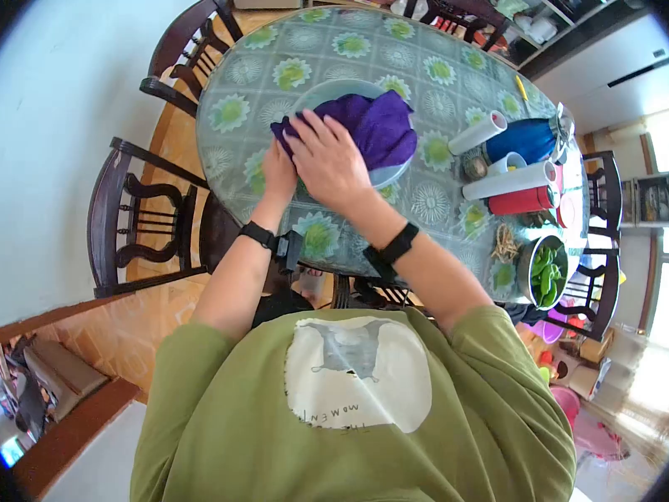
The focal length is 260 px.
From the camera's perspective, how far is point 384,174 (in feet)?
1.592

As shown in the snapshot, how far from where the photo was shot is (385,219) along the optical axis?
35.8cm

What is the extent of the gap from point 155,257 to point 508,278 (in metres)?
1.179

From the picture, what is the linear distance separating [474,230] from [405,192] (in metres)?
0.230

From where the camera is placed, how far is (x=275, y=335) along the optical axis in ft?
0.896

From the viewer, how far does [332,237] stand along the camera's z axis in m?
0.604

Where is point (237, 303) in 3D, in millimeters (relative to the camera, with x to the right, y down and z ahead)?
(-138, 74, 343)

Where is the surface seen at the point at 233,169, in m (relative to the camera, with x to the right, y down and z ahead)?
(-0.250, -0.203, 0.579)

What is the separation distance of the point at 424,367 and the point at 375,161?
305 millimetres

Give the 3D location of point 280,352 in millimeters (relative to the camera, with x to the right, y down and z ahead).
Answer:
(-55, 103, 242)

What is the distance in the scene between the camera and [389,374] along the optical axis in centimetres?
22.4

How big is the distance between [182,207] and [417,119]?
32.75 inches

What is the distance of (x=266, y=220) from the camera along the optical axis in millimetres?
391

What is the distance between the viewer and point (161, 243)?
4.149 feet

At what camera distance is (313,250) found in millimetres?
606

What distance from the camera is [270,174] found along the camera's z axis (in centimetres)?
40.5

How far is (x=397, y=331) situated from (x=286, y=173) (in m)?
0.299

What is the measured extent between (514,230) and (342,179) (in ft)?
1.972
